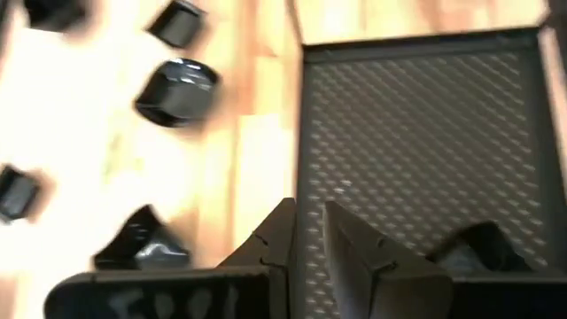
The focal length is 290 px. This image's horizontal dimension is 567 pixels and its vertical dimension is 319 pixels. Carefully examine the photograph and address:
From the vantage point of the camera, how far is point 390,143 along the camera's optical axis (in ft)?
0.936

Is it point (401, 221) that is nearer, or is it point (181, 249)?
point (401, 221)

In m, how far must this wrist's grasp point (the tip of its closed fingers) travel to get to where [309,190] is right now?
0.181

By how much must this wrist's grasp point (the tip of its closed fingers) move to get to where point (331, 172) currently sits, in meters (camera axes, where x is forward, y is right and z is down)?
(0.180, 0.036, -0.009)

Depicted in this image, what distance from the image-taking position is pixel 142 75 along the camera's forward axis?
0.372 m

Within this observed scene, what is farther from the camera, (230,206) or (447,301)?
(230,206)

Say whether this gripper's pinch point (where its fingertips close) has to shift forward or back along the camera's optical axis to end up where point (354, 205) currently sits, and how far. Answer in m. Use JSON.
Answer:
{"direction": "forward", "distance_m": 0.168}

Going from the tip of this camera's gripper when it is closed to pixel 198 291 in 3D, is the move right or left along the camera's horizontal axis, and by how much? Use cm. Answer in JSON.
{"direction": "left", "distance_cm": 2.1}

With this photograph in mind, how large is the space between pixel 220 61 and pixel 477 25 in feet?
0.944

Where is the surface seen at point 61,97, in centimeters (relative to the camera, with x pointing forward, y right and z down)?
(39.1, -31.0, -8.8)

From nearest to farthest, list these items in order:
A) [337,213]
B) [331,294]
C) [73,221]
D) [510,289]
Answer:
1. [510,289]
2. [337,213]
3. [331,294]
4. [73,221]

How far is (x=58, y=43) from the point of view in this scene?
0.418 m

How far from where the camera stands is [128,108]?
36.3 cm

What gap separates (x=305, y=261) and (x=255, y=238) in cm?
21.6

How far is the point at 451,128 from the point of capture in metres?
0.276

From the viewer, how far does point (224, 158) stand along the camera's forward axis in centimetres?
31.9

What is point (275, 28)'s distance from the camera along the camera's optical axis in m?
0.347

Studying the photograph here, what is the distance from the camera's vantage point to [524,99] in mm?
269

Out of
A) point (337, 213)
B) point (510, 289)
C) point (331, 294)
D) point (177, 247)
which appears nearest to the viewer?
point (510, 289)

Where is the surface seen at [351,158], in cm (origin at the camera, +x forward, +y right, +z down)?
(28.9, 6.6, -0.4)

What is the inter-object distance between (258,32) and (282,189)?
19.7cm

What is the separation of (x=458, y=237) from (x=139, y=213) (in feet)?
0.989

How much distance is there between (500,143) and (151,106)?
14.43 inches

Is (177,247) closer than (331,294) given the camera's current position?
No

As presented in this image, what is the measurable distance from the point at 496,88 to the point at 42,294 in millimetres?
535

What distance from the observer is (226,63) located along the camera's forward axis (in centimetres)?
35.0

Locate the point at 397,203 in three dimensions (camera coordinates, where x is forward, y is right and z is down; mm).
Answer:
(270, 105, 39)
